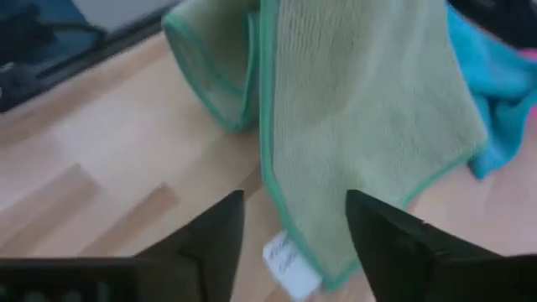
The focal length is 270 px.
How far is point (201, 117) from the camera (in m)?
0.188
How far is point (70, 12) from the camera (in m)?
0.197
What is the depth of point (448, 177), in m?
0.213
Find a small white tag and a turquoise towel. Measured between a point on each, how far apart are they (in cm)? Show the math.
Small white tag: at (299, 279), depth ≈ 15.4 cm
Turquoise towel: at (500, 74), depth ≈ 25.5 cm
Difference across the image ≈ 24.9 cm
Depth difference = 25.5 - 15.4 = 10.1 cm
Straight-line distance = √(difference across the image² + depth difference²) = √(24.9² + 10.1²) = 26.9 cm
